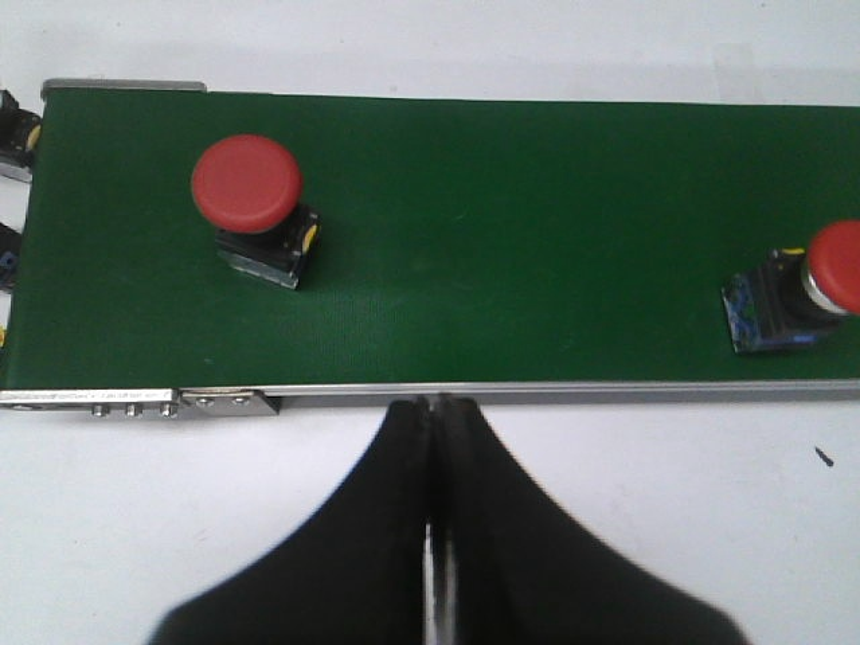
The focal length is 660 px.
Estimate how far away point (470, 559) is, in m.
0.079
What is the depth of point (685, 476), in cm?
35.7
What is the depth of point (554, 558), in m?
0.069
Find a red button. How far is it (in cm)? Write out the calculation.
Position in the image: (246, 180)
Edge pixels: (210, 147), (283, 220)
Span in the image = √((283 - 210)² + (220 - 147)²) = 103 px
Physical span ≈ 3.8 cm
Distance = focal length × physical span / span in the image = 660 × 3.8 / 103 = 24.3 cm
